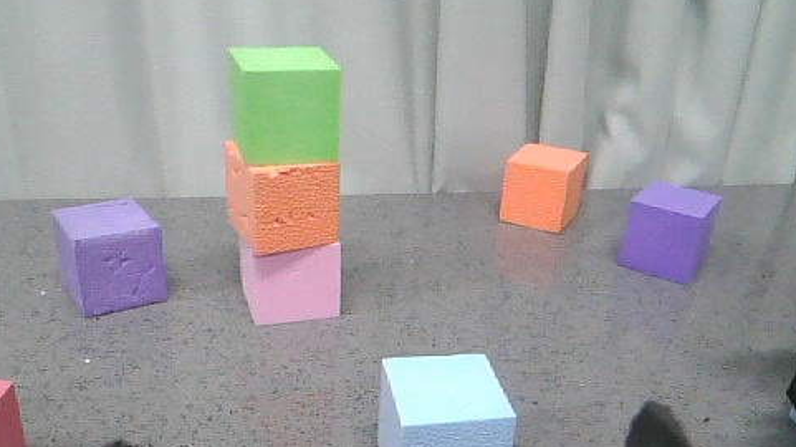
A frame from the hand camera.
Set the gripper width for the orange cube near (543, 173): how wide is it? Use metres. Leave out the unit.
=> 0.075
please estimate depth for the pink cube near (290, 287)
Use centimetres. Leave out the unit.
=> 56.8
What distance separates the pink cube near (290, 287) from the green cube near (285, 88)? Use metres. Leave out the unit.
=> 0.138
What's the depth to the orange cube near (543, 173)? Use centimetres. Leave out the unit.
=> 72.5
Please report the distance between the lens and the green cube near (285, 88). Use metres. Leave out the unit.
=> 0.496
